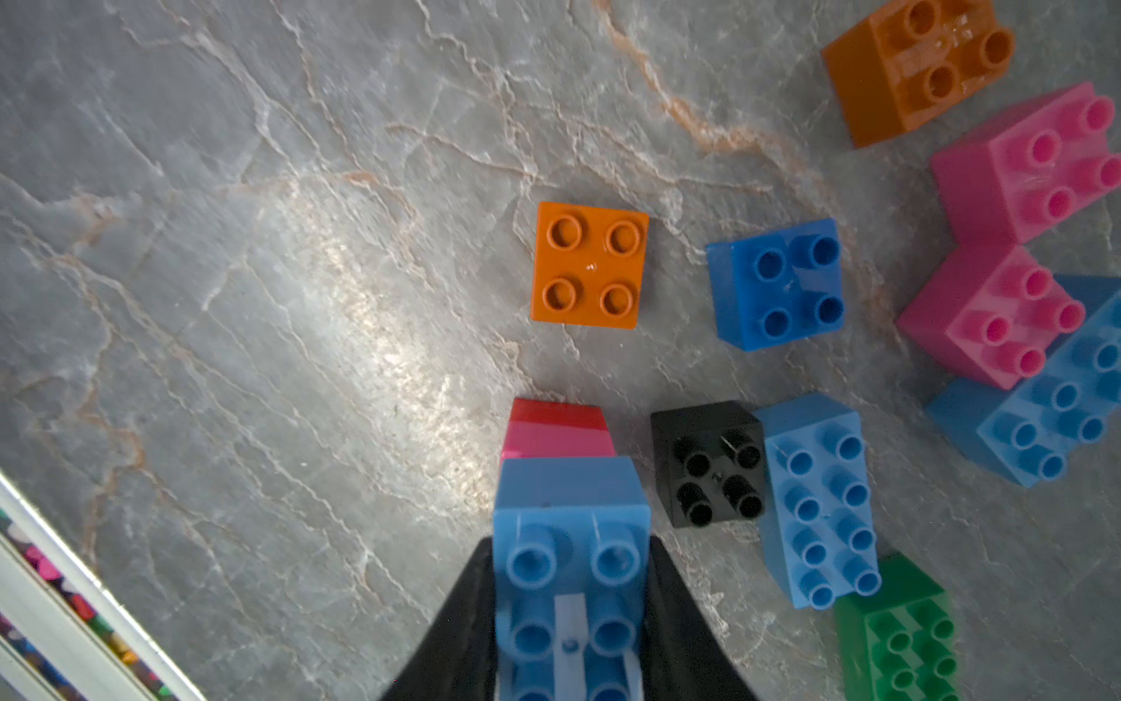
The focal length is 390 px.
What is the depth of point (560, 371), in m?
0.138
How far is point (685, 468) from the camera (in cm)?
12.0
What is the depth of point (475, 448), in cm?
14.2
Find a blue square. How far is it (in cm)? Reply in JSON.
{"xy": [772, 273], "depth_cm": 11.3}
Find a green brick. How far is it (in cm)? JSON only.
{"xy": [897, 624], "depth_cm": 14.0}
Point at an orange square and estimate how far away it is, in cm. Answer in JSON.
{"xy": [589, 261], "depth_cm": 11.1}
